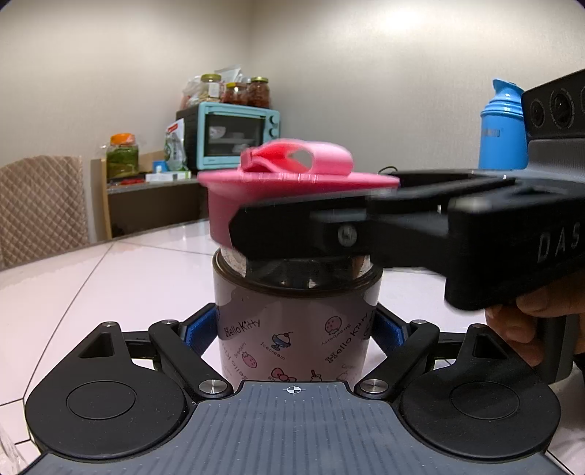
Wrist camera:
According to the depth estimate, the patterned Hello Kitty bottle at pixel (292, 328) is 9.4 cm from the camera.
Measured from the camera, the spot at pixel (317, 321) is 9.3 cm away.
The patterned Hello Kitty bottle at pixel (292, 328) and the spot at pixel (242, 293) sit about 2.2 cm from each other.
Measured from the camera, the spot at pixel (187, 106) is 108.5 cm away.
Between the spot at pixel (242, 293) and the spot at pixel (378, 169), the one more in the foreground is the spot at pixel (242, 293).
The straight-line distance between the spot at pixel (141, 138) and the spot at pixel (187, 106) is 25.6 cm.
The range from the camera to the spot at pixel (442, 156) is 87.1 cm.
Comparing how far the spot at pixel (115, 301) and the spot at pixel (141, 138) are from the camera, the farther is the spot at pixel (141, 138).
